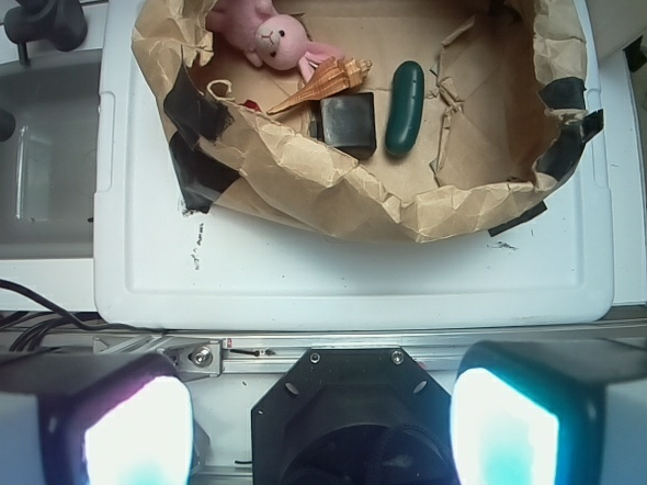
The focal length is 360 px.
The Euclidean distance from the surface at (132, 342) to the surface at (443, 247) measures 25 centimetres.
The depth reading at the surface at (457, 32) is 27 centimetres.
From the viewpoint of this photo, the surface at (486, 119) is 27 centimetres away.
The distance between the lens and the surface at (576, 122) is 17 centimetres.
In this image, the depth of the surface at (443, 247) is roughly 27 centimetres.
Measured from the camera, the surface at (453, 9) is 28 centimetres away.
